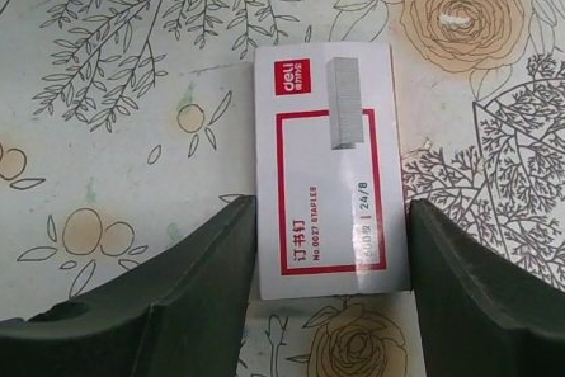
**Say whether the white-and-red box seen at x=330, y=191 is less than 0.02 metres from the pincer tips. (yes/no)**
Yes

